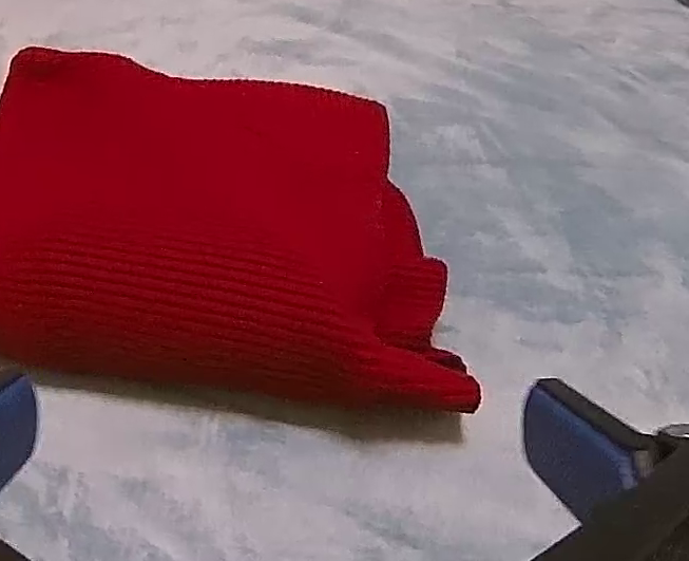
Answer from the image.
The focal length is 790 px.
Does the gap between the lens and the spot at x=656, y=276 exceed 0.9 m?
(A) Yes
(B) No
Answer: (B)
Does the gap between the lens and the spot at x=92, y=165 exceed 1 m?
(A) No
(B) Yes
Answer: (A)
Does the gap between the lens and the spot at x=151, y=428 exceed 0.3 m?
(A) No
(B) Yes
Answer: (B)
